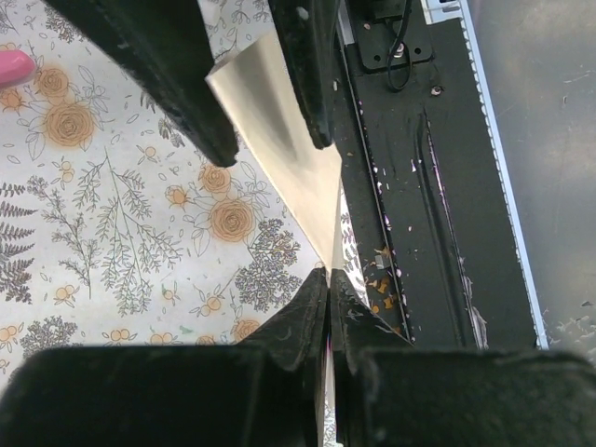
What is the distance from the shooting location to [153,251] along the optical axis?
37.7 centimetres

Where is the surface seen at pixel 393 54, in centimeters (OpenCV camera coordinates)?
(8.8, -15.6, 36.3)

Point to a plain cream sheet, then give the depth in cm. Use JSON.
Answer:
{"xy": [278, 140], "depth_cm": 11.8}

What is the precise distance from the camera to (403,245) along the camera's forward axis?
0.37 meters

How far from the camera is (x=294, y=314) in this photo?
0.322ft

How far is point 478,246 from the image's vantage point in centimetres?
36.8

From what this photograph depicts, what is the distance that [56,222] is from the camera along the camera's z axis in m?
0.38

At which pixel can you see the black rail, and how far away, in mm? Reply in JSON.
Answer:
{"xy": [404, 186], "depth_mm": 375}

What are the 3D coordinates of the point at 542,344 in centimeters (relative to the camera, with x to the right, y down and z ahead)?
(23.6, 11.6, 36.2)

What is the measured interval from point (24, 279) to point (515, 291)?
1.484ft

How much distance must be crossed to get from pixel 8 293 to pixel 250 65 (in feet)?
1.23

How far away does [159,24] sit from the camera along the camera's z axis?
10.1 centimetres

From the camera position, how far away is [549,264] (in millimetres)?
367

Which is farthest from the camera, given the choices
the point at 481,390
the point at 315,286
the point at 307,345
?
the point at 315,286

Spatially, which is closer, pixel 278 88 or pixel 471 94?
pixel 278 88

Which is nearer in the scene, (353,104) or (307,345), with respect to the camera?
(307,345)

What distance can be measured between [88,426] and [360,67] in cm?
39.3

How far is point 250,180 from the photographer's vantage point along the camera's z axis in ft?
1.24

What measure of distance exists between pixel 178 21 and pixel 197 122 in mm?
27
